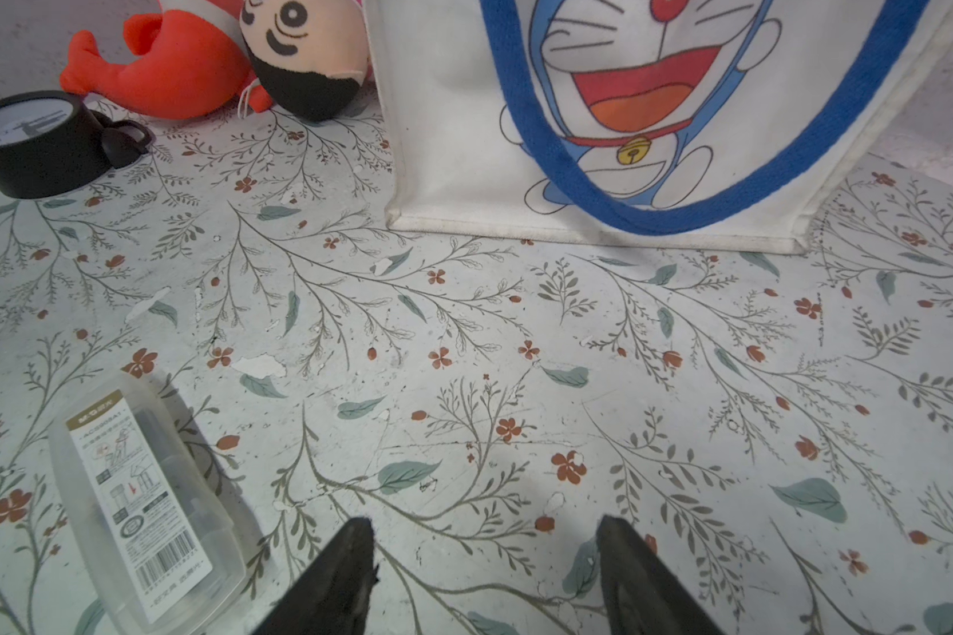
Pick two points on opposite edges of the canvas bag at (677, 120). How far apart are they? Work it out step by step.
Actual size ≈ 31.4 cm
Edge pixels: (385, 120), (889, 120)
Apparent size = 889 - 385 = 504 px
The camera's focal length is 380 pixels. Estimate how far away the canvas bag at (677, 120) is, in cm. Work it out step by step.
Distance from the camera = focal length * actual size / apparent size = 380 * 31.4 / 504 = 23.7 cm
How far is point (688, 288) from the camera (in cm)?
27.0
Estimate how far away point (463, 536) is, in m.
0.181
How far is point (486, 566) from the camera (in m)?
0.175
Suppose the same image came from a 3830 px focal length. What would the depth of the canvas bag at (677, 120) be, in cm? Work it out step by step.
Distance from the camera = focal length * actual size / apparent size = 3830 * 31.4 / 504 = 238.6 cm
